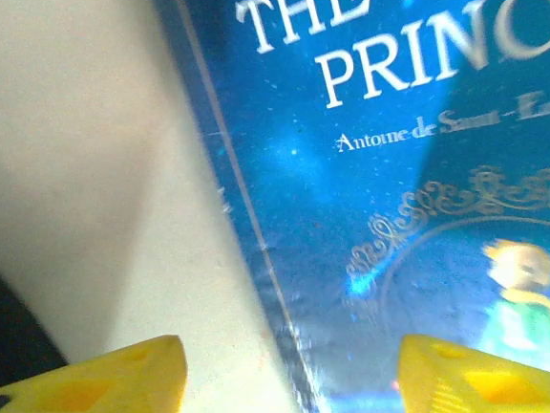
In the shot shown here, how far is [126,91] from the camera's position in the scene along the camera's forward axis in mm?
128

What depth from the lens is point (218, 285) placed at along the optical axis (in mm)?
145

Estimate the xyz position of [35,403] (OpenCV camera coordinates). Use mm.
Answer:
(-40, 33, 63)

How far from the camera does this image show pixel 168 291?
139 millimetres

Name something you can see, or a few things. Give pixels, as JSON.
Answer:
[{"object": "book", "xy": [409, 226]}]

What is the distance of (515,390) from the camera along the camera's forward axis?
6.8 centimetres

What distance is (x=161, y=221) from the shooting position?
13.6 cm

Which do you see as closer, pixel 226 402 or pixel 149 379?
pixel 149 379

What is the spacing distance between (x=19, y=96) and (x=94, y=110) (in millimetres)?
21

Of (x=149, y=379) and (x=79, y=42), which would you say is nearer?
(x=149, y=379)

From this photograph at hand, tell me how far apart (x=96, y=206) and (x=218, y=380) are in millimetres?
81

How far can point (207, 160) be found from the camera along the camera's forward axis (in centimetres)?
13.9

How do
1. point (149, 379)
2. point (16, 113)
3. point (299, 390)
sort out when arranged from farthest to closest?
1. point (299, 390)
2. point (16, 113)
3. point (149, 379)

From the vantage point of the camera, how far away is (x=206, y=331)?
0.144 m

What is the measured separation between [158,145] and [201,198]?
24mm

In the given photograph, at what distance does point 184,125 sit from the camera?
0.135 metres

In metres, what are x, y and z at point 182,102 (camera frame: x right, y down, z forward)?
(-0.033, -0.037, 0.134)

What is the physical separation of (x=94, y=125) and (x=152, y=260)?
50 mm
